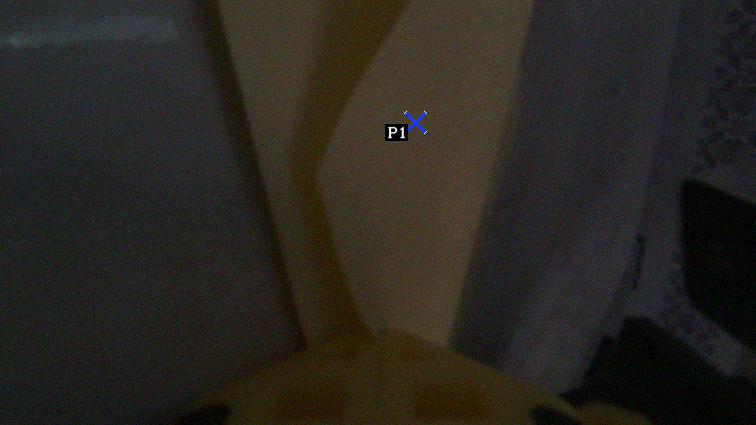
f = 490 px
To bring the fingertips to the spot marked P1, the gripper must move 0.6cm right, 4.1cm up and 1.5cm forward.
